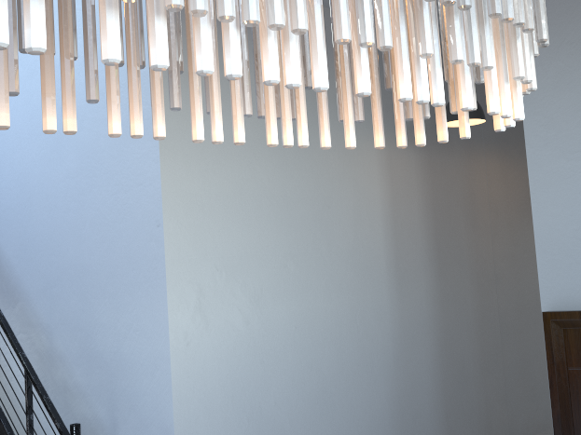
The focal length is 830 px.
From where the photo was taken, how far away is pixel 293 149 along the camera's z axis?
5185mm

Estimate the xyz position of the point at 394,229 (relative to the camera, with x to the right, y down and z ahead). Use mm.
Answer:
(738, 86, 5863)

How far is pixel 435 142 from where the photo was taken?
6.36m

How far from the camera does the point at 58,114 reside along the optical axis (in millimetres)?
5121

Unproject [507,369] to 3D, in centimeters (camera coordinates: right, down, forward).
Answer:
(180, 126, 681)

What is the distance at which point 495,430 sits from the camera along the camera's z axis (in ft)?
21.6

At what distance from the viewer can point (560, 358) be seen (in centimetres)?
450

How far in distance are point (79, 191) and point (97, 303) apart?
2.21 ft

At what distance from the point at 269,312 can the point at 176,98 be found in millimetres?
4135

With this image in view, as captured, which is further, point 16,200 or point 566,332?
point 16,200

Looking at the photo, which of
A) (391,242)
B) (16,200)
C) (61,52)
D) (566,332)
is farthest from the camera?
(391,242)

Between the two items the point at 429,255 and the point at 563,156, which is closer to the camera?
the point at 563,156

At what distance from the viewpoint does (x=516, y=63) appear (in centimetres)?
78

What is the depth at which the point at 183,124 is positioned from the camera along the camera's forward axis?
4.56 metres

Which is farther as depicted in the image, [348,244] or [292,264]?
[348,244]

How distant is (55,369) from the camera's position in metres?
5.12

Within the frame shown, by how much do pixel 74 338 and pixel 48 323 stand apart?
0.30 m

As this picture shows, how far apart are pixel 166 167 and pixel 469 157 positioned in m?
3.11

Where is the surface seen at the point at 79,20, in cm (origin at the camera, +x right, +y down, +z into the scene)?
(-126, -118, 496)

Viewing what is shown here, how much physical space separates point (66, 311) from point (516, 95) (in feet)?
15.0

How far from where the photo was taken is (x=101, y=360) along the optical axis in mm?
4792

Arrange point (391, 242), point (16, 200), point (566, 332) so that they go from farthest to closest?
point (391, 242)
point (16, 200)
point (566, 332)

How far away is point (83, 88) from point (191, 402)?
1940 millimetres
